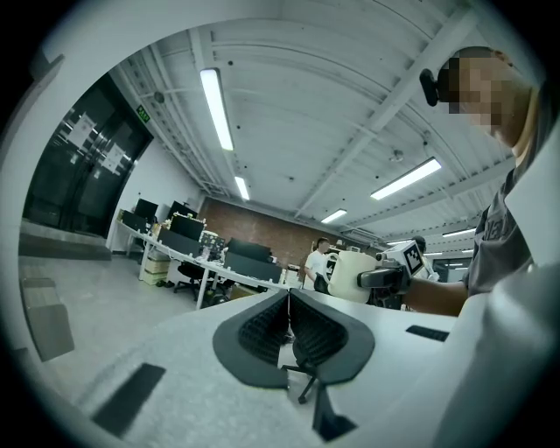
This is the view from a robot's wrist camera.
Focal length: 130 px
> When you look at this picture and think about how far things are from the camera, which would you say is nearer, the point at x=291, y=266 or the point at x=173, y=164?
The closer one is the point at x=173, y=164.
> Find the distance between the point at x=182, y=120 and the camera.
Maybe 1.61 m.
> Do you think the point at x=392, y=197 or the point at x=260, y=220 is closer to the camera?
Closer: the point at x=392, y=197
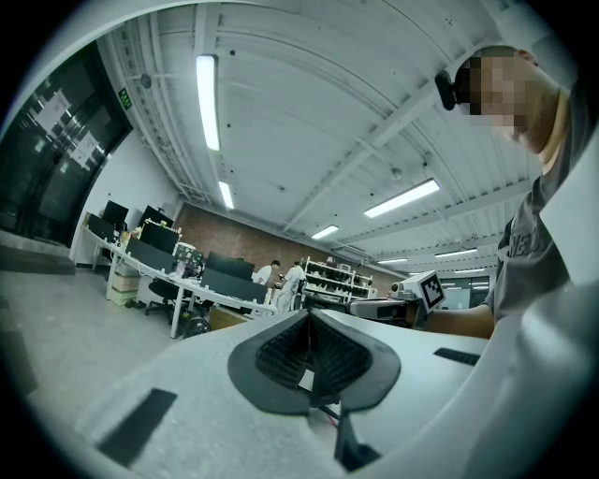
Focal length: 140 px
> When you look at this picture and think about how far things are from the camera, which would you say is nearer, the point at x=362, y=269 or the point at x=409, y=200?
The closer one is the point at x=409, y=200.
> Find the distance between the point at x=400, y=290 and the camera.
Maybe 0.25 m.
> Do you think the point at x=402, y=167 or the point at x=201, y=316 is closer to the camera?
Closer: the point at x=402, y=167
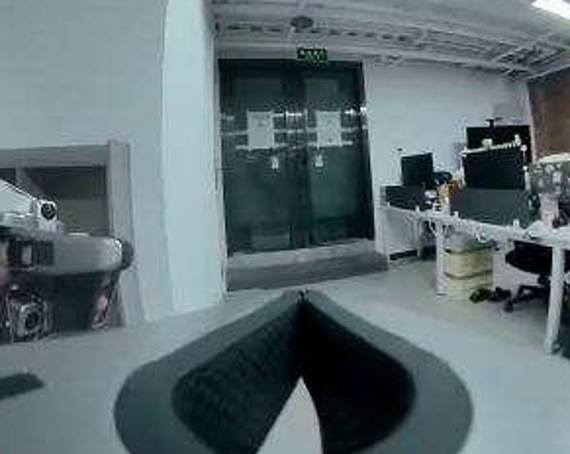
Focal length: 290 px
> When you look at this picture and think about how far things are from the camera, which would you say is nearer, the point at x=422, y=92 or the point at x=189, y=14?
The closer one is the point at x=189, y=14.
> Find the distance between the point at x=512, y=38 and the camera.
Maybe 2.58 m.
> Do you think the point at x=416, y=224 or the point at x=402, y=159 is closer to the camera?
Closer: the point at x=402, y=159
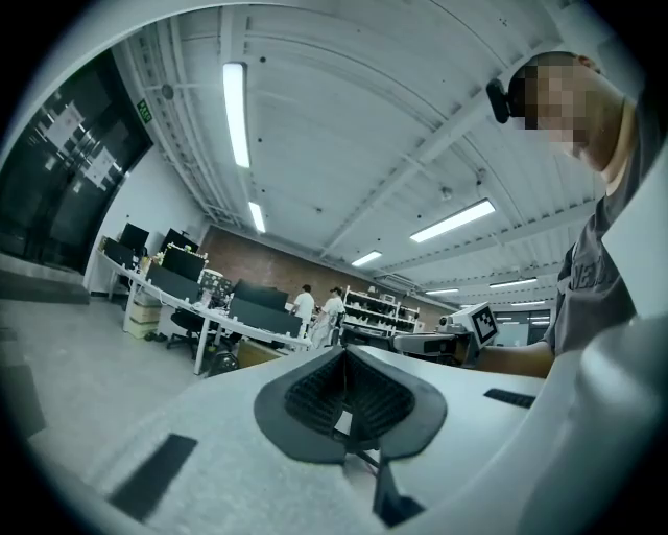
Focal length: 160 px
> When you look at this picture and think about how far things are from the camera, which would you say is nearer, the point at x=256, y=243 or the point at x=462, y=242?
The closer one is the point at x=462, y=242.
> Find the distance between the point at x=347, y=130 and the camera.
Maybe 1.35 m.
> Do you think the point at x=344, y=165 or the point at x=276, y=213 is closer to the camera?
Closer: the point at x=344, y=165
